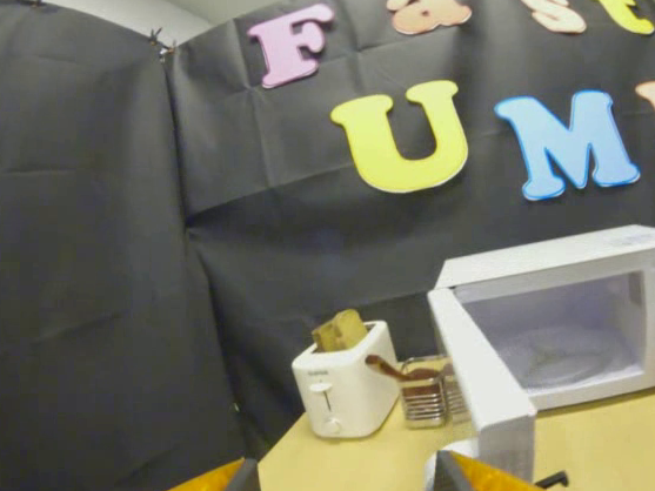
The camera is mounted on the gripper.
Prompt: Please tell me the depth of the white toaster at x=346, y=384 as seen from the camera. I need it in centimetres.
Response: Somewhere near 57.3 centimetres.

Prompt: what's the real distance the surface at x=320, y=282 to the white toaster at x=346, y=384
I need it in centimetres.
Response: About 44.9 centimetres.

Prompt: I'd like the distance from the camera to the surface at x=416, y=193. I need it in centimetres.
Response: Maybe 96.4 centimetres.

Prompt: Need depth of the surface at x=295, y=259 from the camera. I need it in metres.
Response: The surface at x=295, y=259 sits about 1.007 metres away.

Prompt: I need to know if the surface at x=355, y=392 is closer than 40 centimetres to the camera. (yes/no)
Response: No

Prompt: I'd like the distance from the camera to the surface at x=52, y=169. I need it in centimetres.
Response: 71.2 centimetres.

